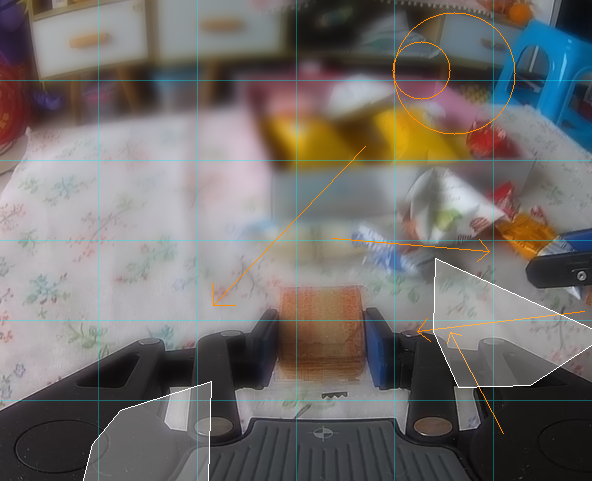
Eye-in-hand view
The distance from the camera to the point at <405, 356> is 9.5 cm.
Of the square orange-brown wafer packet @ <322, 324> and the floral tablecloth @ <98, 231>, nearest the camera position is the square orange-brown wafer packet.
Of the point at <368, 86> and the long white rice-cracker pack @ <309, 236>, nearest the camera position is the long white rice-cracker pack @ <309, 236>.
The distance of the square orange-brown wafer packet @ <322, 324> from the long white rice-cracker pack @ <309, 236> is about 11.6 cm.
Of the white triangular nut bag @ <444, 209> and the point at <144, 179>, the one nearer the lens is the white triangular nut bag @ <444, 209>.
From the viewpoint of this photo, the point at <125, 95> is 104.3 cm away.
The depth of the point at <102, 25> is 83.2 cm.
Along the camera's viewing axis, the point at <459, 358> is 8.9 cm out.
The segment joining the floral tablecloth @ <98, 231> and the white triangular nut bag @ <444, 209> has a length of 26.1 cm.
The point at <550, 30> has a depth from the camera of 85.6 cm.
